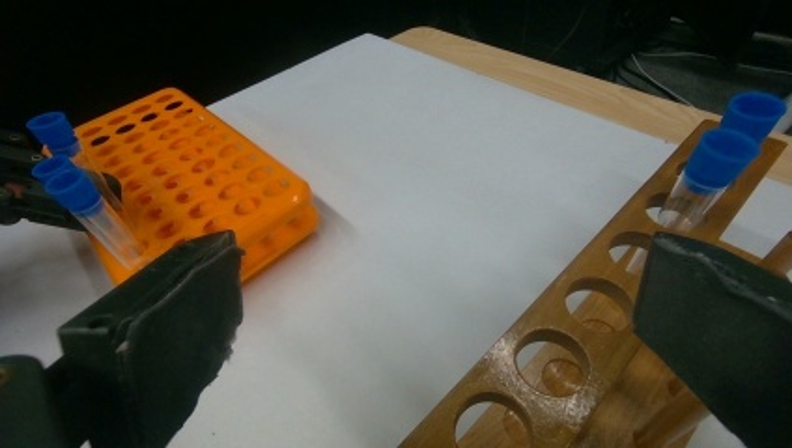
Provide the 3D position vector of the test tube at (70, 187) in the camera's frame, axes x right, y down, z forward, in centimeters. (-14.4, -1.6, 17.8)
